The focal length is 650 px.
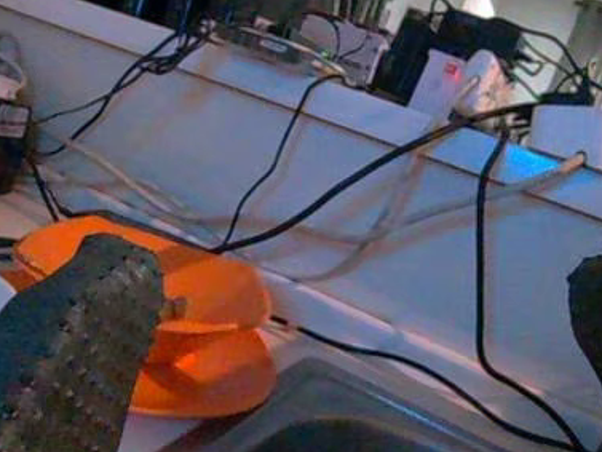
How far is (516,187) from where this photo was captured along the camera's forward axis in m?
0.522

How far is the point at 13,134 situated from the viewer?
2.352 feet

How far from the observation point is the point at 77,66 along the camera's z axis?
2.432 feet

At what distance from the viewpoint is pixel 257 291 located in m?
0.518

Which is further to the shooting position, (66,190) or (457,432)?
(66,190)

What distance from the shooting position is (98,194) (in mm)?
723

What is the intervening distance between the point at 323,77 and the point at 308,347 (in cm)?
25.0

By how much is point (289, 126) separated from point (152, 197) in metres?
0.176

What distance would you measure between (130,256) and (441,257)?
1.674 ft

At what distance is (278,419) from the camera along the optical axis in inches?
18.33

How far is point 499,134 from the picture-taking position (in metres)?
0.544

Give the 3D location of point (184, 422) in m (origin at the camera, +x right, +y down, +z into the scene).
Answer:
(-0.075, 0.127, 0.420)

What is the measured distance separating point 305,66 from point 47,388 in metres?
0.548

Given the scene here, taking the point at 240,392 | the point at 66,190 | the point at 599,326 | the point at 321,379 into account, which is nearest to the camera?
the point at 599,326

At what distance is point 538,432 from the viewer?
544mm

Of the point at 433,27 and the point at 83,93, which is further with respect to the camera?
the point at 83,93

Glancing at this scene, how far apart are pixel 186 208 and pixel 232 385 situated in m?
0.256

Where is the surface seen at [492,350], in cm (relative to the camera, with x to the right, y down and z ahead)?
(17.0, 11.1, 56.4)

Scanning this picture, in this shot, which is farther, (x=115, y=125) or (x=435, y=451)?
(x=115, y=125)

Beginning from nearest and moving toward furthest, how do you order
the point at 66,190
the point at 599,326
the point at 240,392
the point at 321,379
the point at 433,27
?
the point at 599,326 < the point at 240,392 < the point at 321,379 < the point at 433,27 < the point at 66,190

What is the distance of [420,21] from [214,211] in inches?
11.16

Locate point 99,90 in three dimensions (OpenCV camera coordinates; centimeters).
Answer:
(-22.6, -15.2, 72.7)

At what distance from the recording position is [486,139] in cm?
53.9
